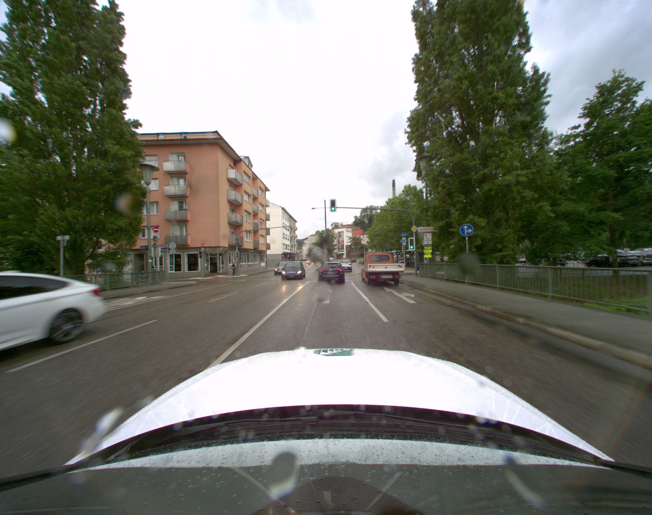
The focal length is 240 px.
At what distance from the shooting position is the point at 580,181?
18.0 meters

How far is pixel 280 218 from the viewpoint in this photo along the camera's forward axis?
220 ft

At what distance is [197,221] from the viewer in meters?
29.4

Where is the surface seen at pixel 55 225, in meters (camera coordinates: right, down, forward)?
(-18.11, -1.96, 16.09)

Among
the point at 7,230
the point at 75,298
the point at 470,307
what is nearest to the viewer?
the point at 75,298

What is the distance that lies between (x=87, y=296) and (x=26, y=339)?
4.11 feet

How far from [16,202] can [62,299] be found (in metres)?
18.4

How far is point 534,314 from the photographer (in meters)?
5.74

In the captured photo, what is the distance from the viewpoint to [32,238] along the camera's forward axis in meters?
17.8

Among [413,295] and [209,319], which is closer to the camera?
[209,319]

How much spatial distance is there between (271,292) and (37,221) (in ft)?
62.1

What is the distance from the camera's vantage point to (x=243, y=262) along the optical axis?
37.9 metres

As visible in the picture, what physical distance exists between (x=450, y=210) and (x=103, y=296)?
694 inches

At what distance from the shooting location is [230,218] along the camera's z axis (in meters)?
31.8

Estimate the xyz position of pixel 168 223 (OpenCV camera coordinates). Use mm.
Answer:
(-19485, -3909, 29373)

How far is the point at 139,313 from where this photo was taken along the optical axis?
25.1 ft

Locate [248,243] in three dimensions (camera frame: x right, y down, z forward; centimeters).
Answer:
(-1238, -181, 3684)

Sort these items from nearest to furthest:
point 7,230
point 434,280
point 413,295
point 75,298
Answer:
point 75,298 → point 413,295 → point 434,280 → point 7,230

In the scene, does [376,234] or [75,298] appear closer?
[75,298]

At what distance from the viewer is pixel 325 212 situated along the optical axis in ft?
138

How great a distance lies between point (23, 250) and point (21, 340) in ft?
70.5

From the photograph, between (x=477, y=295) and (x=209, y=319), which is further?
(x=477, y=295)

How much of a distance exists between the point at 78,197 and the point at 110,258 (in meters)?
4.79
